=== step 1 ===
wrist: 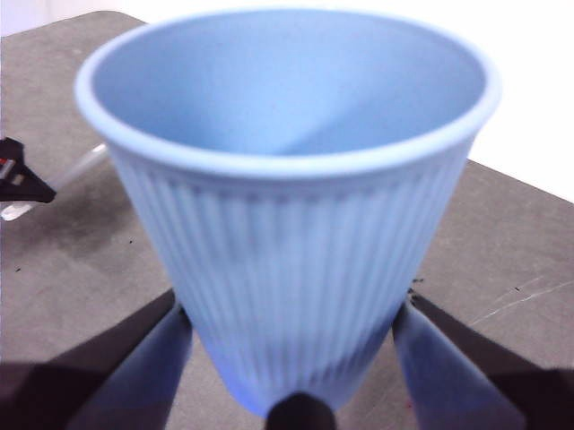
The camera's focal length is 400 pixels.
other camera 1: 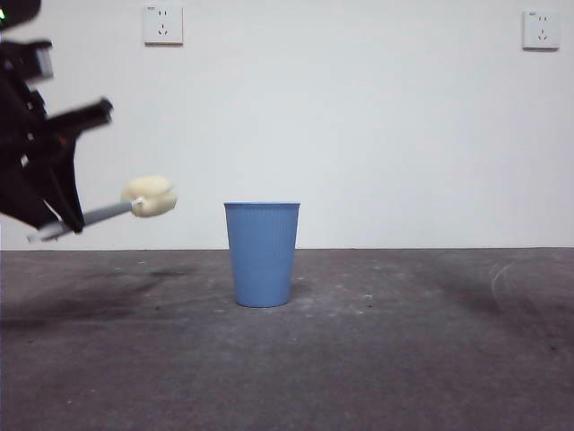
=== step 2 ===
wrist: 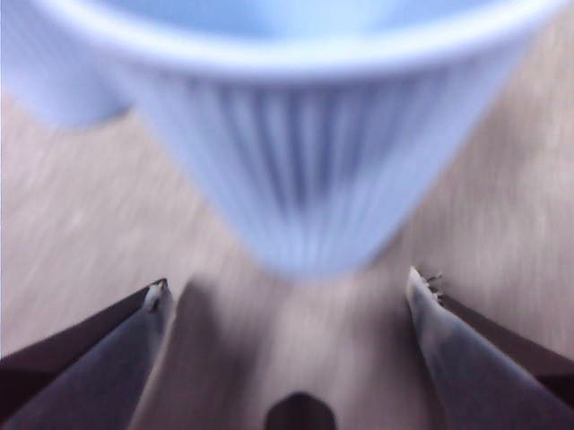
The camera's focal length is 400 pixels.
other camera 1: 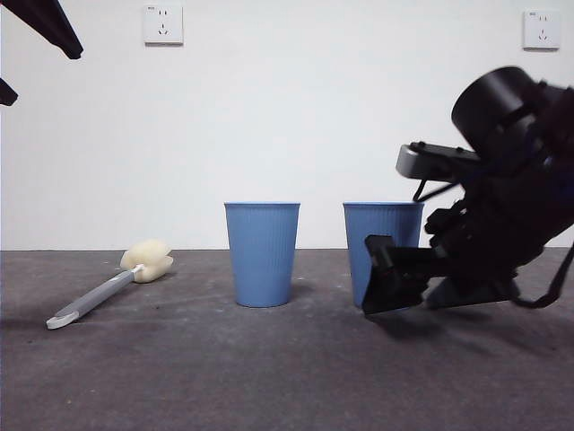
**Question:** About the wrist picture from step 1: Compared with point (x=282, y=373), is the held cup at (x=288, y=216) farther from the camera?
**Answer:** Nope

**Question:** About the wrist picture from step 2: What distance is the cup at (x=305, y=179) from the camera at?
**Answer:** 7.0 centimetres

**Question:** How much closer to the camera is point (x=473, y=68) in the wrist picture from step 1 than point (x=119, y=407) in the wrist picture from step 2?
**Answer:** 2.3 centimetres

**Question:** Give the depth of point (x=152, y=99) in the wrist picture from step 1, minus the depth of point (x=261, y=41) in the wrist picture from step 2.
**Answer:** -3.5 centimetres

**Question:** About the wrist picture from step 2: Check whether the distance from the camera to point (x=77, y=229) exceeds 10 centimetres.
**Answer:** Yep

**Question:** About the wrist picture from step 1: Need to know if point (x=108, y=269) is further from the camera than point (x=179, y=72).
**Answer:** Yep

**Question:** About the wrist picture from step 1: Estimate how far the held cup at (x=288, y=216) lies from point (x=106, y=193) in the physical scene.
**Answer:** 56.4 centimetres

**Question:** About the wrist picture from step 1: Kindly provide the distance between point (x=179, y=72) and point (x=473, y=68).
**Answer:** 6.7 centimetres

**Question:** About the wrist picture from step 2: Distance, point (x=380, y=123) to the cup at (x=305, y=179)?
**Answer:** 1.7 centimetres

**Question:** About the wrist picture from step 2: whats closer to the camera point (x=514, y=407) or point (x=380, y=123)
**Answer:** Point (x=380, y=123)

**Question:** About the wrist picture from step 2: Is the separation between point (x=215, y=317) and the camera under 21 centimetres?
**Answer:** Yep

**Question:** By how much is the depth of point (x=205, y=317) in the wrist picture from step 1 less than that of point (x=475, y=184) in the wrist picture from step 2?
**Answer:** 6.4 centimetres

